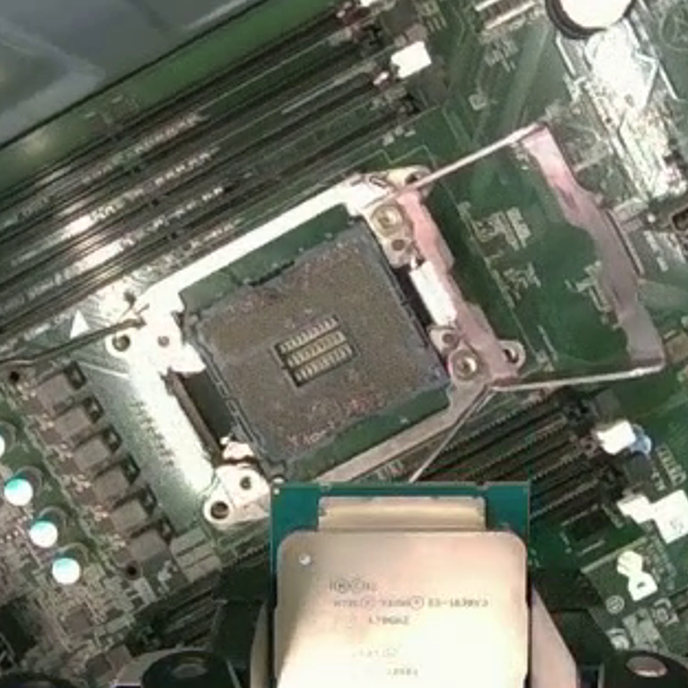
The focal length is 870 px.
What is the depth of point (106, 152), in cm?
24.0
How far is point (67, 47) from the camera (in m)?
0.19
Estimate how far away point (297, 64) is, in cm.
23.9
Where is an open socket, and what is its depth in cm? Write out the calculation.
Pixel: (311, 357)
Endpoints: (173, 396), (618, 231)
Apparent size = sqrt((618 - 173)^2 + (396 - 231)^2) = 475 px
Real size ≈ 13.5 cm
Depth = focal length * real size / apparent size = 870 * 13.5 / 475 = 24.7 cm
